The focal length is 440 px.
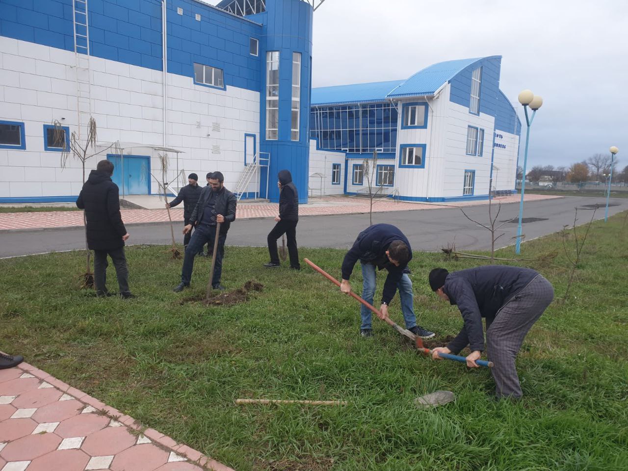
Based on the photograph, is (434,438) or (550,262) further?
(550,262)

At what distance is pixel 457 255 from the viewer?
9.05m

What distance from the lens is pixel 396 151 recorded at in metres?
33.2

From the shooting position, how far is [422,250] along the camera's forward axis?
10742 millimetres

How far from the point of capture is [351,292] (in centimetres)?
440

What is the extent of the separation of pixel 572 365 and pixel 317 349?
226 cm

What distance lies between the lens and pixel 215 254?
583cm

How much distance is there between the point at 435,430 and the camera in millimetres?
2875

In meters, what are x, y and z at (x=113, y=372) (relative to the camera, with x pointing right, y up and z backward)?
(-1.70, -1.16, -3.73)

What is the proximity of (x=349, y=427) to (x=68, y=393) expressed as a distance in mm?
2141

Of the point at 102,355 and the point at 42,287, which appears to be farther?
the point at 42,287

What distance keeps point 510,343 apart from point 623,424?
88 centimetres

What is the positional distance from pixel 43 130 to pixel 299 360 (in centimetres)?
1691

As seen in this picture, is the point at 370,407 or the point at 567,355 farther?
the point at 567,355

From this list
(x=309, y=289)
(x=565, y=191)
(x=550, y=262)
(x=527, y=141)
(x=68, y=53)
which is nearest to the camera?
(x=309, y=289)

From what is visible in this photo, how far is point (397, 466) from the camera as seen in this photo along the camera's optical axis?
8.43ft

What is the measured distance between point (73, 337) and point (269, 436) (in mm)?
2615

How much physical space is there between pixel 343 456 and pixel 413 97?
3115 centimetres

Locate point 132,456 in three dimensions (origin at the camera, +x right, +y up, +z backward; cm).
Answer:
(-109, -133, -265)

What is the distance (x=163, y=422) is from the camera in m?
3.01

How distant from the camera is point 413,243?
478 inches

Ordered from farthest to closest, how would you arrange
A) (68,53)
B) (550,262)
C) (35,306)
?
(68,53) > (550,262) > (35,306)

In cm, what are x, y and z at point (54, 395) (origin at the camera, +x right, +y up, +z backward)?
(-196, -121, -332)
